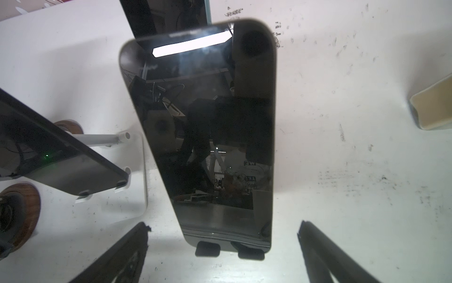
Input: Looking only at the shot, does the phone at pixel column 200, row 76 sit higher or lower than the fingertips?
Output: Higher.
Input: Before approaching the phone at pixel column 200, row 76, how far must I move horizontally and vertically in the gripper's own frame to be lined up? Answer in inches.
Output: Left 0.4in, up 3.1in.
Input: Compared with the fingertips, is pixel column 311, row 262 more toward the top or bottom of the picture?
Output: Bottom.
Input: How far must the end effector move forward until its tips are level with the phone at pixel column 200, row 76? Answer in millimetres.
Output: 18mm.
